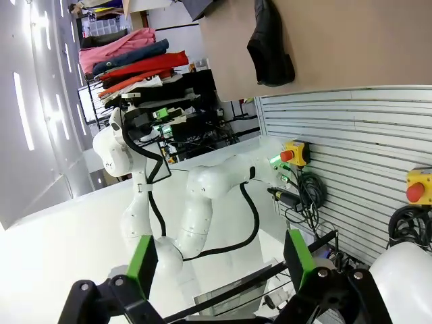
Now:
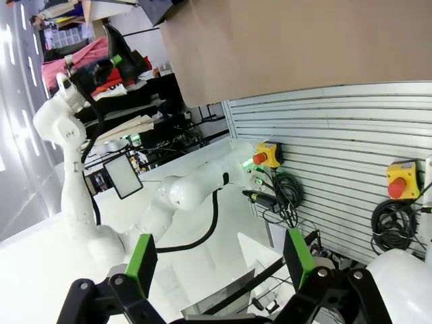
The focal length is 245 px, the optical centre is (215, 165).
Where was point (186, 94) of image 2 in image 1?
[221, 89]
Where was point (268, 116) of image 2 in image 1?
[299, 115]
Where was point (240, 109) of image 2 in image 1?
[272, 106]
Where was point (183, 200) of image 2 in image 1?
[209, 188]
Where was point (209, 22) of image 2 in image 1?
[247, 20]
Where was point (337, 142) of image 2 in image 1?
[362, 145]
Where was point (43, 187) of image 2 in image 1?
[70, 170]
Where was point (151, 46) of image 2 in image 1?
[189, 41]
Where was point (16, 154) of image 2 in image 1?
[46, 135]
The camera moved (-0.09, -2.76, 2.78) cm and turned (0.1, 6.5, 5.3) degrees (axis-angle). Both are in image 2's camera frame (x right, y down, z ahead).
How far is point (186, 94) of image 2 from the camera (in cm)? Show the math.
Match in image 1: (221, 89)
Lens distortion: small
Without the rotation = (221, 89) rotated by (-0.1, -6.5, -5.3) degrees = (186, 90)
Parallax in y = 90 − 94 = -4 px, too small to triangulate
Estimated depth ≈ 99.8 cm
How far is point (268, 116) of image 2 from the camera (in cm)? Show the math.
Match in image 1: (299, 115)
Lens distortion: too large to triangulate
Estimated depth ≈ 84.2 cm
